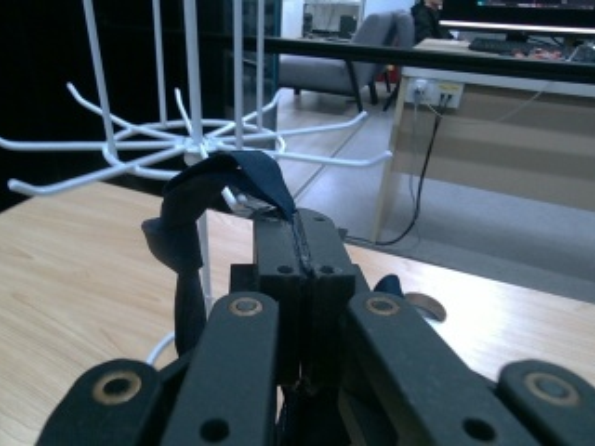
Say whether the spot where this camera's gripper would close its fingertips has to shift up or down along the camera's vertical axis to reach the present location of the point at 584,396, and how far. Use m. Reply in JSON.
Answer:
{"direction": "down", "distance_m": 0.017}

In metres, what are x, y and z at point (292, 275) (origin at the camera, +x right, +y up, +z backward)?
(-0.001, -0.011, -0.081)

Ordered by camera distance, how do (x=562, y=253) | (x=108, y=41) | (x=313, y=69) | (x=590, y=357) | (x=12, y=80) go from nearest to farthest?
1. (x=590, y=357)
2. (x=12, y=80)
3. (x=108, y=41)
4. (x=562, y=253)
5. (x=313, y=69)

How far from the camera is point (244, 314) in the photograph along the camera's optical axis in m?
0.069

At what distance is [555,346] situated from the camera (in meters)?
0.393

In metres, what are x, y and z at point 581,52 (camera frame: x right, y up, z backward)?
(0.957, 0.579, -1.468)

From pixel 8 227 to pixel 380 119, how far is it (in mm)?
2987

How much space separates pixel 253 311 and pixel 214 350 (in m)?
0.012

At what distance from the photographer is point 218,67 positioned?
4.312 ft

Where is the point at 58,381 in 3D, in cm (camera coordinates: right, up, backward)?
(-19.3, -12.9, -30.8)

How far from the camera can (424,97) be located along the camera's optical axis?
1335 mm

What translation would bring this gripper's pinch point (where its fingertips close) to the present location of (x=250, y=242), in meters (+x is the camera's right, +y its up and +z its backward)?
(-0.057, -0.018, -0.384)

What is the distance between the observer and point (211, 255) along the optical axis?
46.9 cm

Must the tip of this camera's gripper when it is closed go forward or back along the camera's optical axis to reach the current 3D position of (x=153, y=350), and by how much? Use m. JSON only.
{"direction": "forward", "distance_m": 0.227}

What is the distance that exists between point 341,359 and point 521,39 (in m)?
1.827

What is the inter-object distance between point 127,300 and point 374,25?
112.95 inches

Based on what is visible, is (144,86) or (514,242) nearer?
(144,86)

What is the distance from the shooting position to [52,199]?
55.8cm

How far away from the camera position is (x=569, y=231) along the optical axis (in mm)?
1887

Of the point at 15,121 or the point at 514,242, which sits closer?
the point at 15,121

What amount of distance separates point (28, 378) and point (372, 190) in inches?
76.31

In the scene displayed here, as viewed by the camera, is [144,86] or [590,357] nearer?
[590,357]

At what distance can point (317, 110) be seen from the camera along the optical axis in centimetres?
336.7

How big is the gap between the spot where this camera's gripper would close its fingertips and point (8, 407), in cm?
30.8

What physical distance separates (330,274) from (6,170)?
1349 millimetres

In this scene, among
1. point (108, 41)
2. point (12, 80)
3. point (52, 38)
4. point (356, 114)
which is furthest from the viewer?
point (356, 114)

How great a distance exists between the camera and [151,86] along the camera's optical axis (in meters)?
1.303
